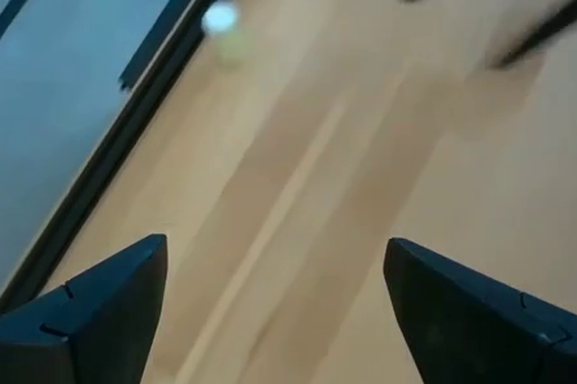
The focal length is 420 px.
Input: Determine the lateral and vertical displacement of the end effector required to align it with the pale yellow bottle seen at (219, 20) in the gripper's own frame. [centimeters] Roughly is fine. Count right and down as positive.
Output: (-3, -7)
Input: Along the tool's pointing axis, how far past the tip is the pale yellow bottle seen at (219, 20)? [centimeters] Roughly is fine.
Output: 29
